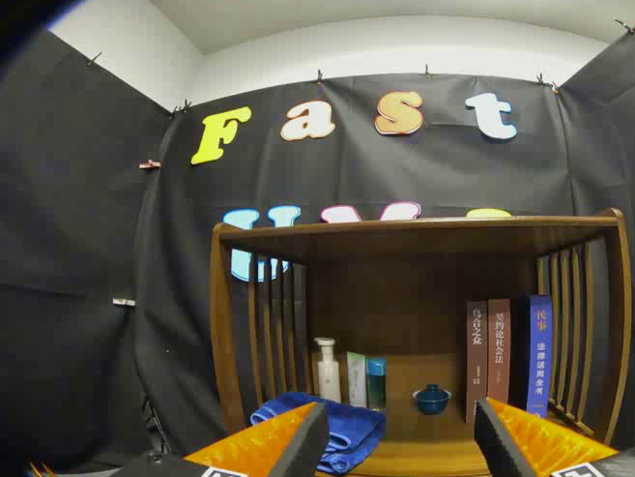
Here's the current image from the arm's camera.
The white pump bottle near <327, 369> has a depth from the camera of 58 cm.
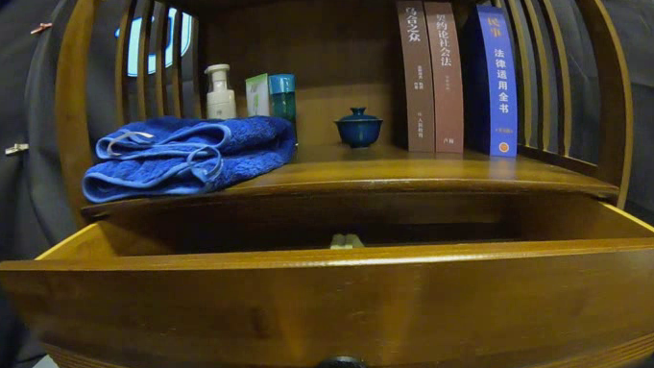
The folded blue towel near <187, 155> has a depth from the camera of 24 cm.
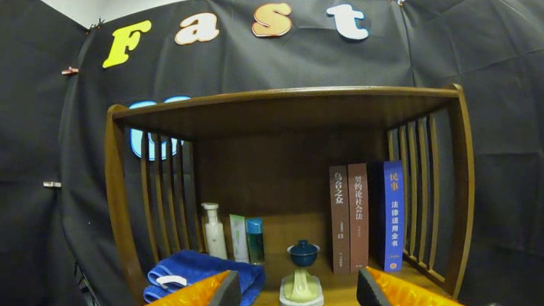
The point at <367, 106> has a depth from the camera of 37 cm.
